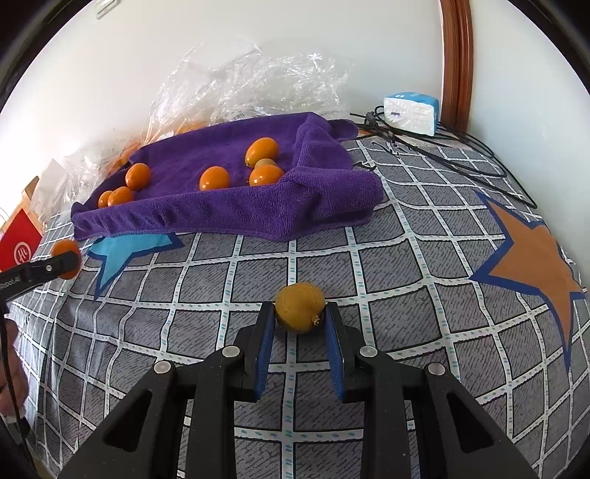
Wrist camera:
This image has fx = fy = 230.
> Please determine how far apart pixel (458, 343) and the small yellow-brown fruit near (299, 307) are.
87 mm.
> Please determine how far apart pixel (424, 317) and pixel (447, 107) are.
537 mm.
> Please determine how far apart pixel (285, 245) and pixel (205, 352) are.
93 mm.
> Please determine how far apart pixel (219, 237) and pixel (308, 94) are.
332 mm.
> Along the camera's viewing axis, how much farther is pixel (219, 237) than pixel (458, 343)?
93 mm.
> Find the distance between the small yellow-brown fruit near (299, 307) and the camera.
105 mm.
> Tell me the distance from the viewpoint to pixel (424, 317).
107 mm.
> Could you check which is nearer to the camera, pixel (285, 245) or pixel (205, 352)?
Pixel (205, 352).
